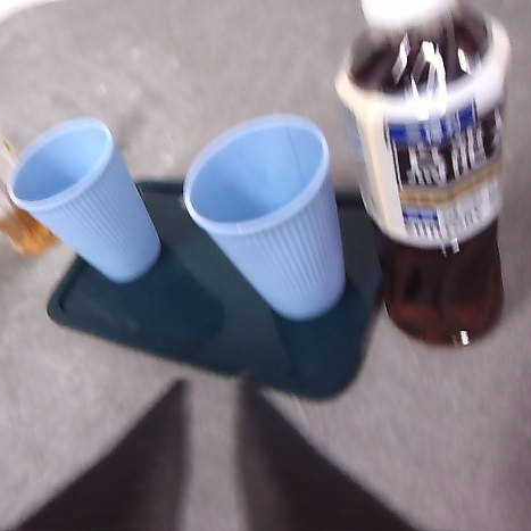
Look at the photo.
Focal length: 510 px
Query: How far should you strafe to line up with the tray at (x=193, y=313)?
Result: left 11mm
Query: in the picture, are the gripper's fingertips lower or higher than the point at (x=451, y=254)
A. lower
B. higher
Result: A
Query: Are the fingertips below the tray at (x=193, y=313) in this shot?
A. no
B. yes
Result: B
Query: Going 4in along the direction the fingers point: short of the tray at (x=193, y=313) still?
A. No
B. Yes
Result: B
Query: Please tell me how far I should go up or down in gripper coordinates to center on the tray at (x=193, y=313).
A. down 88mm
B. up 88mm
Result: A
